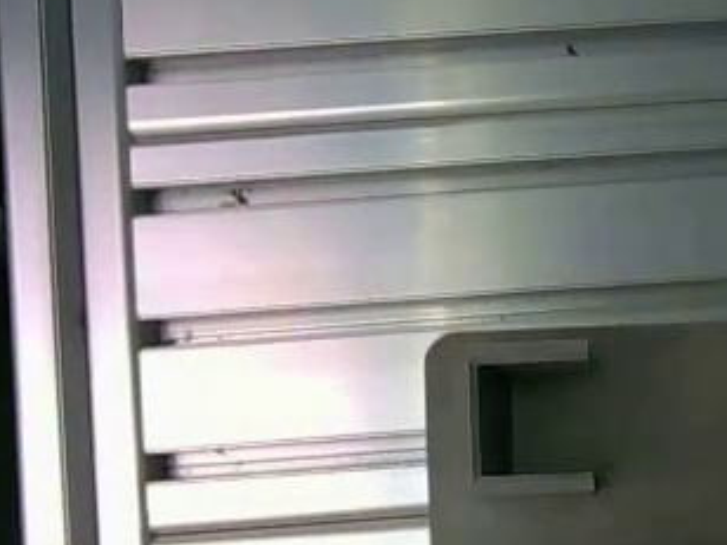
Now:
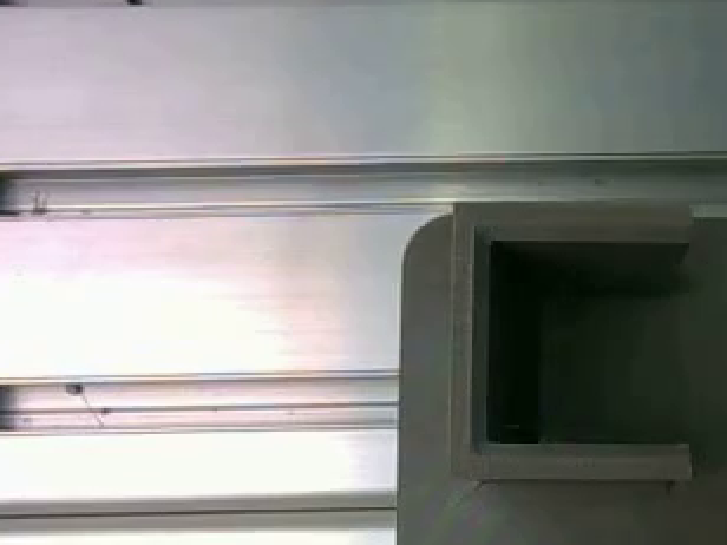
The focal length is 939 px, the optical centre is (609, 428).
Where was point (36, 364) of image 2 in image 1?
[198, 438]
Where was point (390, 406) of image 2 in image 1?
[417, 452]
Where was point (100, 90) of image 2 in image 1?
[227, 264]
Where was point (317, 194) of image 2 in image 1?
[366, 321]
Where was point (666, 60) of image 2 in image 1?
[580, 224]
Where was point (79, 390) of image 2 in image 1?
[222, 451]
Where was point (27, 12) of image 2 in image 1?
[179, 217]
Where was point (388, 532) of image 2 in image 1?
[422, 530]
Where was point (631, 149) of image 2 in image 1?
[561, 282]
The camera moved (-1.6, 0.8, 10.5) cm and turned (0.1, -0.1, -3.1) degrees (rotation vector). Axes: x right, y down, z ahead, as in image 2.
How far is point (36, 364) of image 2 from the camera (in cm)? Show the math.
Same point in image 1: (198, 438)
Lens distortion: too large to triangulate
Estimated depth ≈ 17.0 cm
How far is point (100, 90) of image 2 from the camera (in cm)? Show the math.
Same point in image 1: (227, 264)
Lens distortion: too large to triangulate
Estimated depth ≈ 17.3 cm
